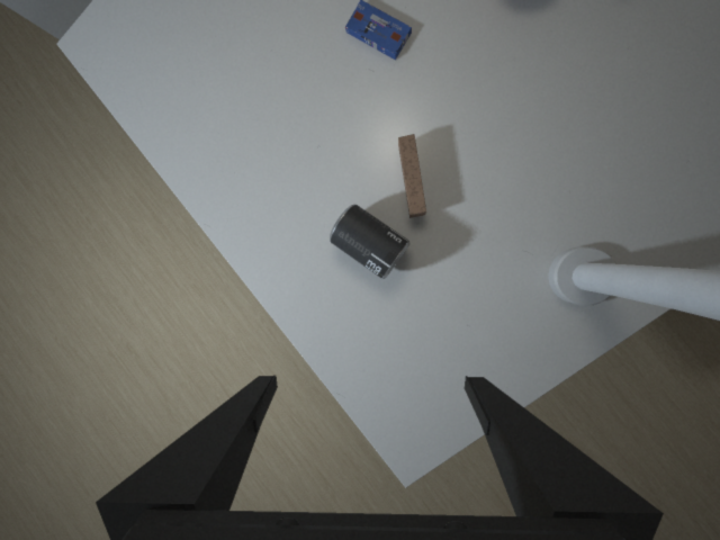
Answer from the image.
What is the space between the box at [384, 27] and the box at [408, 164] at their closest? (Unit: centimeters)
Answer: Approx. 14.0 cm.
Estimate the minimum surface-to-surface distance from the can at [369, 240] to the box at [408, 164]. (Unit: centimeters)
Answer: Approx. 3.3 cm.
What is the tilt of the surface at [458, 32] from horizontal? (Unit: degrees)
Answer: Approx. 0 degrees.
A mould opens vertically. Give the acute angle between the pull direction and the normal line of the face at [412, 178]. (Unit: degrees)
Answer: Approx. 0 degrees.
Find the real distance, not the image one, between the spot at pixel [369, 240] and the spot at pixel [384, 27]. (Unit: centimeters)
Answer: Approx. 35.1 cm.
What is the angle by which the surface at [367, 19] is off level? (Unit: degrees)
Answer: Approx. 0 degrees.
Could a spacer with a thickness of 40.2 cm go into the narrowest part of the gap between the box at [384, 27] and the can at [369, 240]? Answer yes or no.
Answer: No.
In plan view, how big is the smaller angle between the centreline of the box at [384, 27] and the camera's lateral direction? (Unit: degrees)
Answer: Approx. 33 degrees.
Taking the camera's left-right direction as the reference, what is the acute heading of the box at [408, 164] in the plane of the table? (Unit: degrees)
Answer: Approx. 81 degrees.
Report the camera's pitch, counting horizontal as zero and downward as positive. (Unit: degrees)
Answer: Approx. 81 degrees.
